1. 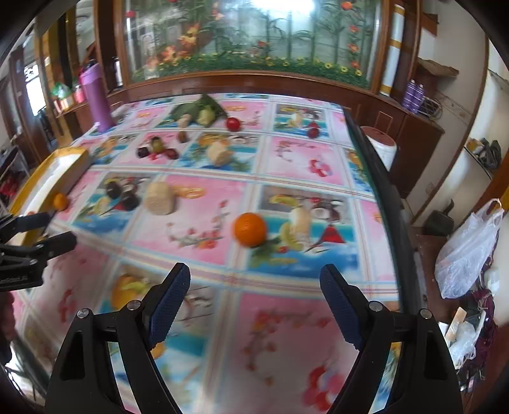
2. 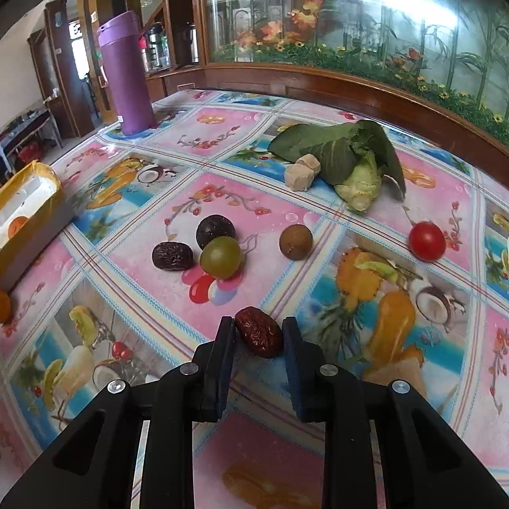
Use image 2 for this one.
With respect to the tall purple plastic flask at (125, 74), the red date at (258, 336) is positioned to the right in the frame.
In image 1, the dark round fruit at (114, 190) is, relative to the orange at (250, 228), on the left.
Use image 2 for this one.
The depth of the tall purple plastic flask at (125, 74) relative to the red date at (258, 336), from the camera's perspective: farther.
